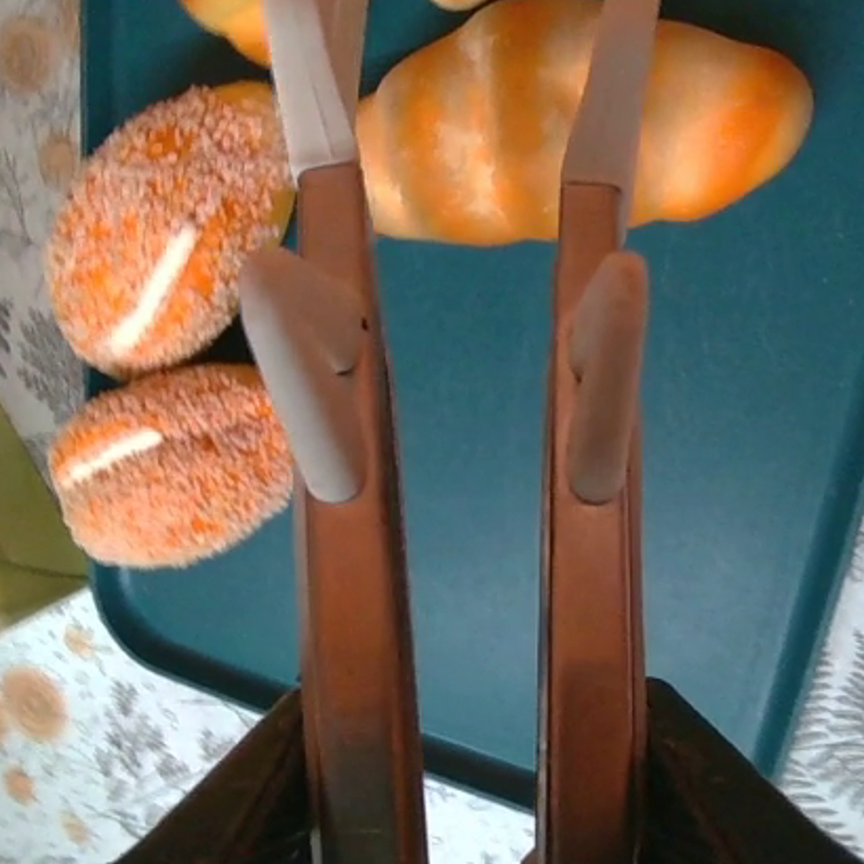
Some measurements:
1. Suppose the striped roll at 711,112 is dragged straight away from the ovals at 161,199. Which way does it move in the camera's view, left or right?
right
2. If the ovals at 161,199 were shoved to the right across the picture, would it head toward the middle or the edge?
the middle
